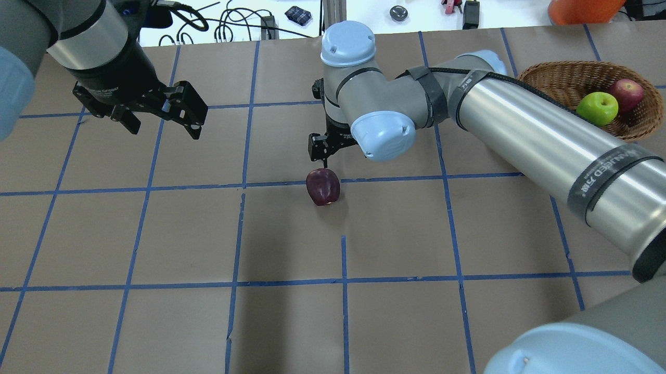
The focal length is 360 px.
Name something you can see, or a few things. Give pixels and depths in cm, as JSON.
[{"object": "dark blue small pouch", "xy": [298, 15], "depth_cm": 120.9}, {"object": "black power adapter", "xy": [470, 18], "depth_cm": 115.4}]
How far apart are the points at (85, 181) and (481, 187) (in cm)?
98.1
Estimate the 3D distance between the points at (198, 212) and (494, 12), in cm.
111.2
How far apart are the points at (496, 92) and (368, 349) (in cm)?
54.3
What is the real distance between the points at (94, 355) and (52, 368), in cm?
8.7
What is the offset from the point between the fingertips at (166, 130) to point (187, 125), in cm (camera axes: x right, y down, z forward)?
4.8, 0.1, -4.5
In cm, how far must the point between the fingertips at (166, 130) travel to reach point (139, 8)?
17.3
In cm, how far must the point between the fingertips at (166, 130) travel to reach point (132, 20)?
17.5
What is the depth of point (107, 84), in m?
0.378
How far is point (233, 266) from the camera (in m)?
0.810
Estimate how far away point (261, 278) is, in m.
0.798
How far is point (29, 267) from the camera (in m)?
0.834
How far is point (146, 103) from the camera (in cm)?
43.9
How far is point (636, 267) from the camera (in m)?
0.276
